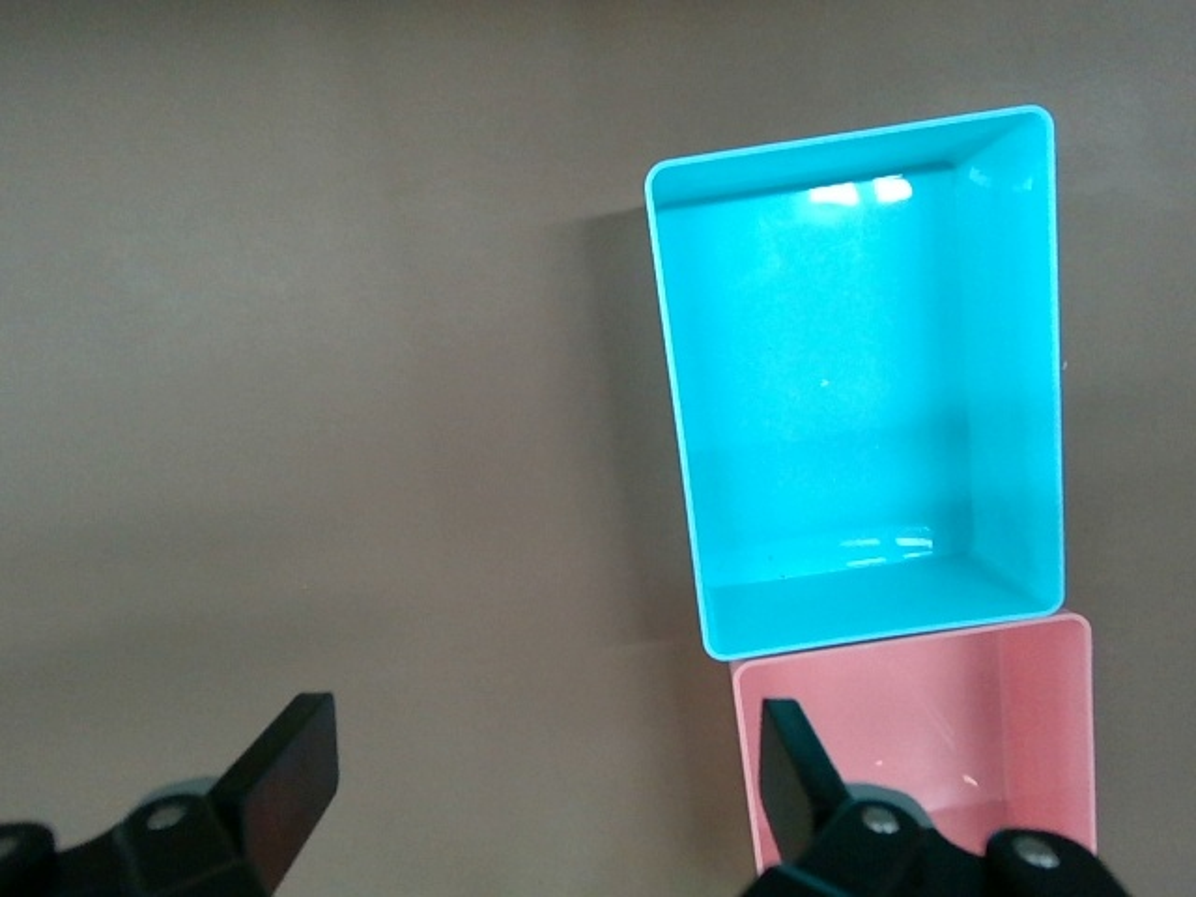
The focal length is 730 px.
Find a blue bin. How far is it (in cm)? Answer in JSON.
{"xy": [856, 284], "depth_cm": 53.5}
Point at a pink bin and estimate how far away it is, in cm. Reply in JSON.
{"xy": [968, 720], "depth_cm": 59.2}
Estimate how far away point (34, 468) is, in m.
0.56
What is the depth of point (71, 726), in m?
0.60
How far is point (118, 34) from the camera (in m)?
0.51
